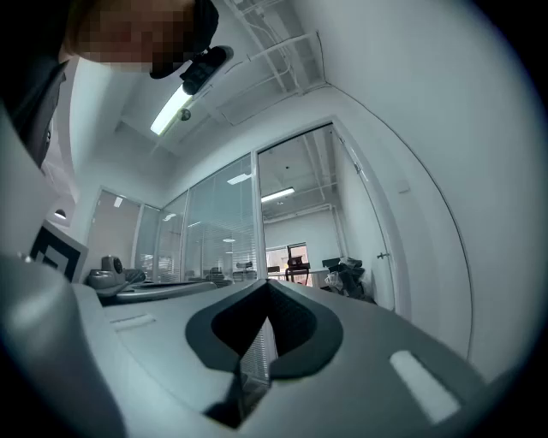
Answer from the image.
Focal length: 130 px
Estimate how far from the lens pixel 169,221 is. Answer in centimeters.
211 centimeters

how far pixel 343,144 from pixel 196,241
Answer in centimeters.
201 centimeters

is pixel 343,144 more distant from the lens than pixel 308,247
no

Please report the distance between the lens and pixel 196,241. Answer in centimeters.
154 centimeters

